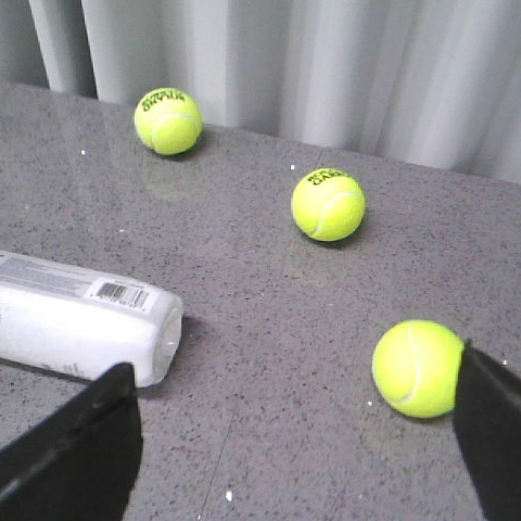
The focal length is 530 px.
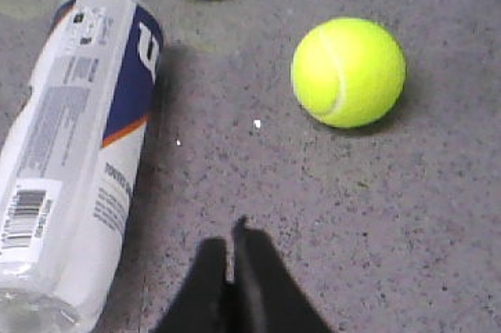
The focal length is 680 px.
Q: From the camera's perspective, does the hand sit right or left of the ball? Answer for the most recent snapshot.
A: Left.
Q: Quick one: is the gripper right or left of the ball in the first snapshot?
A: Left.
